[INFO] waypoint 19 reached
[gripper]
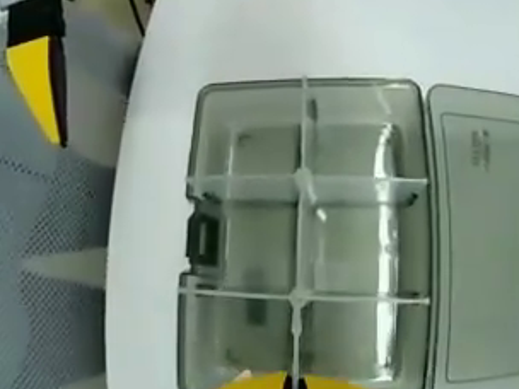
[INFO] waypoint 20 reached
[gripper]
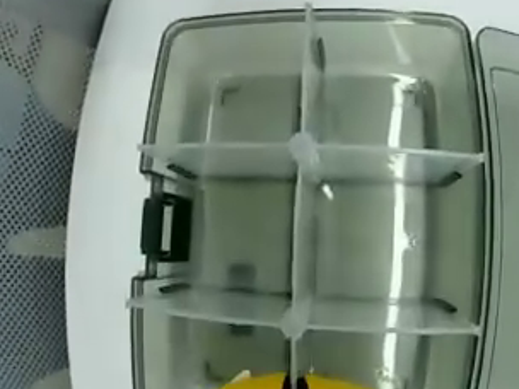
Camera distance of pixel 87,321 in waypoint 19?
Approx. 0.265 m.

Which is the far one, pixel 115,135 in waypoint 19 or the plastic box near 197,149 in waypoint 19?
Pixel 115,135 in waypoint 19.

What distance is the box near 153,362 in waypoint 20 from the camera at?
Approx. 0.120 m.

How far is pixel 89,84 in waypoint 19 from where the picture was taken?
Approx. 0.251 m.

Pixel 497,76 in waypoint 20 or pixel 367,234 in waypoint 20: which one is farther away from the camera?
Pixel 367,234 in waypoint 20.

